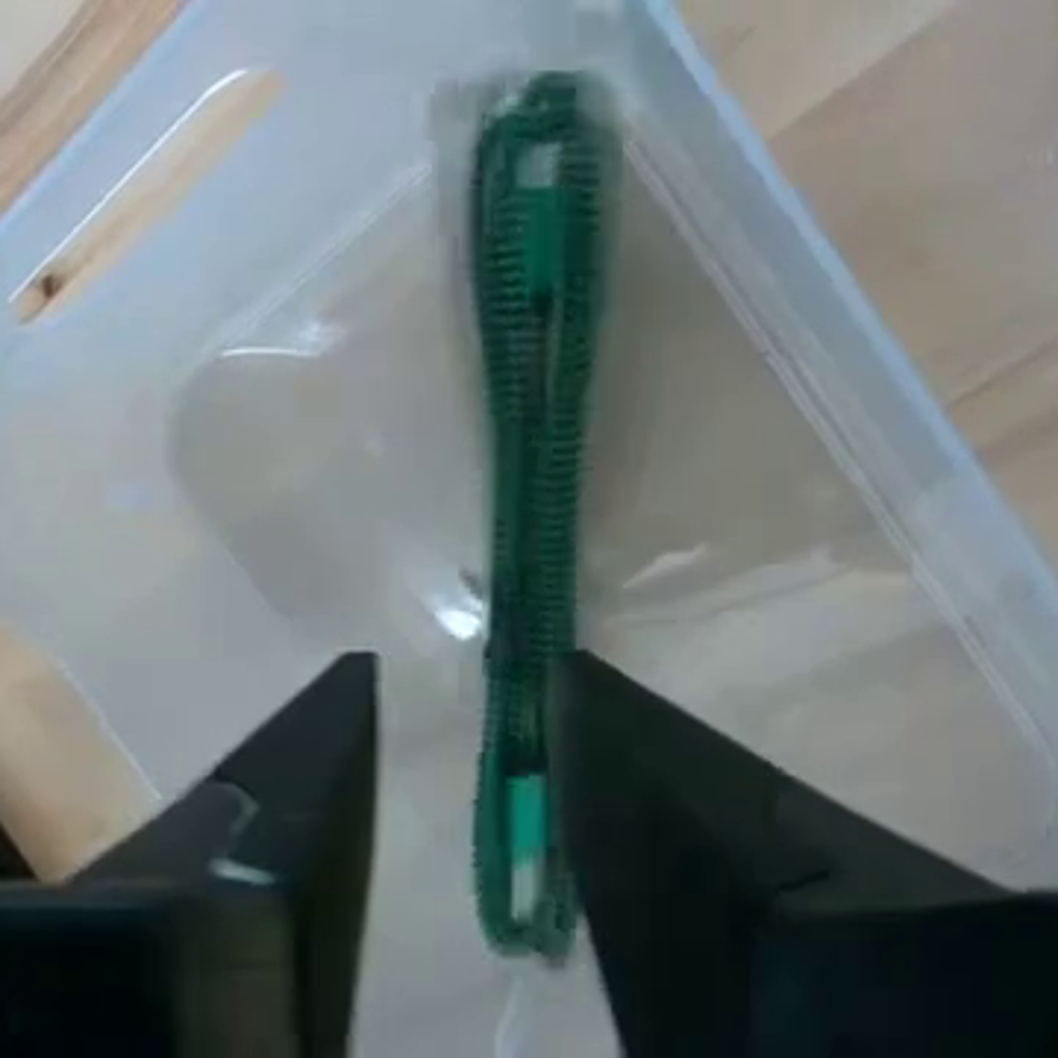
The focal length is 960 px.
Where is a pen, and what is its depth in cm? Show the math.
Position in the image: (521, 530)
Edge pixels: (521, 952), (540, 74)
Span in the image = √((540 - 521)² + (952 - 74)²) = 878 px
Actual span ≈ 18.2 cm
Distance = focal length × actual span / span in the image = 960 × 18.2 / 878 = 19.9 cm
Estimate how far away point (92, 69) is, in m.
0.21
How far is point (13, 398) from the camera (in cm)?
23.3
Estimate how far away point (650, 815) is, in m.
0.07
